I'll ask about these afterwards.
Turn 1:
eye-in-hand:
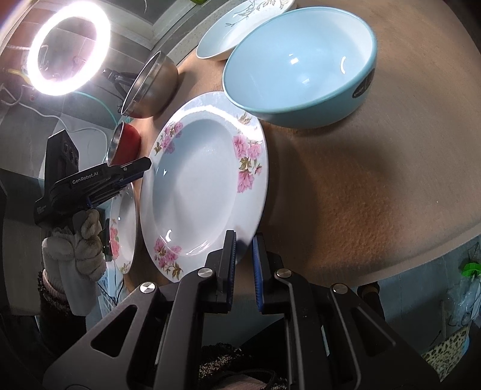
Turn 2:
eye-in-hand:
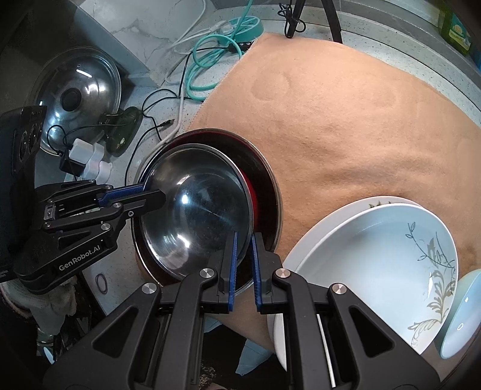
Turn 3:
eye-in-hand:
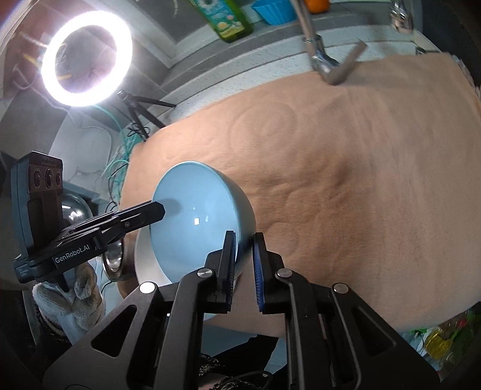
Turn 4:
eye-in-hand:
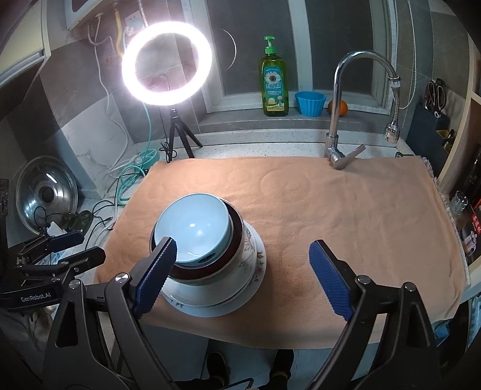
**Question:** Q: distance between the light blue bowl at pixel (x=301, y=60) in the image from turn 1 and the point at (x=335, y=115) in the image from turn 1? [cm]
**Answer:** ~7.4 cm

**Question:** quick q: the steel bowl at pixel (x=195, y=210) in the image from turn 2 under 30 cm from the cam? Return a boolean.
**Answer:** true

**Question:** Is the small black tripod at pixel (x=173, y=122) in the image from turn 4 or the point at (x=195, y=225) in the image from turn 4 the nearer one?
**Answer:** the point at (x=195, y=225) in the image from turn 4

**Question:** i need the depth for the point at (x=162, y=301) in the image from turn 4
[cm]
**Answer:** ~27.1 cm

